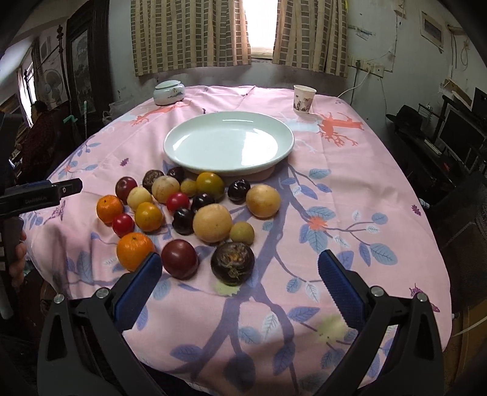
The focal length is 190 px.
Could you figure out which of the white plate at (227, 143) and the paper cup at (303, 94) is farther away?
The paper cup is the more distant one.
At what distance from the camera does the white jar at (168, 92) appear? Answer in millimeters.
The camera is 600 mm from the white jar at (168, 92).
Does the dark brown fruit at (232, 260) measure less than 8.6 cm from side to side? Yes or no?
yes
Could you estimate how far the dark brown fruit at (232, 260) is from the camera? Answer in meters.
Somewhere near 0.18 m.
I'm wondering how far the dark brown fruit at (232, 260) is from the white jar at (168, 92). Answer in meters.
Roughly 0.69 m in a straight line.
